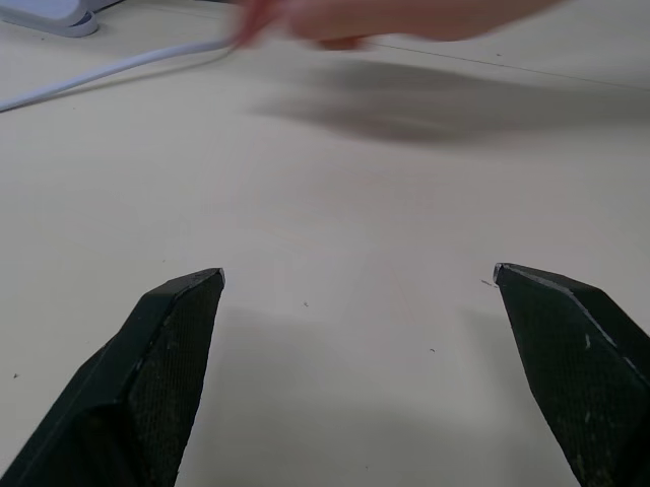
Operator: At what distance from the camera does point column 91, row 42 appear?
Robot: It's 10.2 inches away.
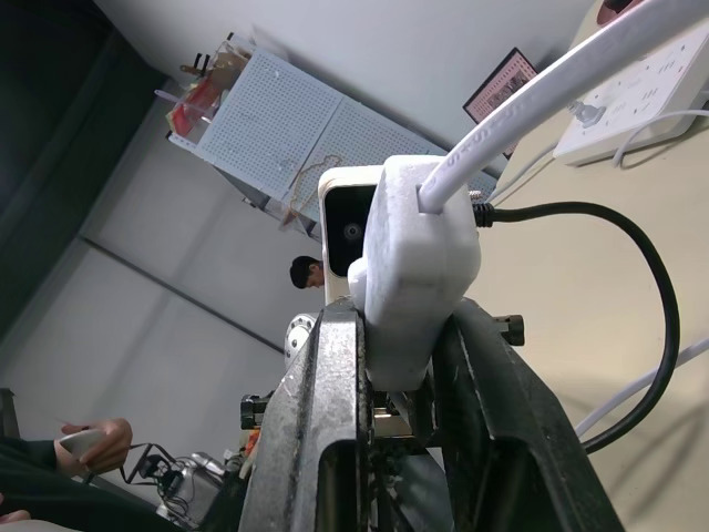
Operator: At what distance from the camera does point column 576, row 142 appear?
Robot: It's 18.3 inches away.
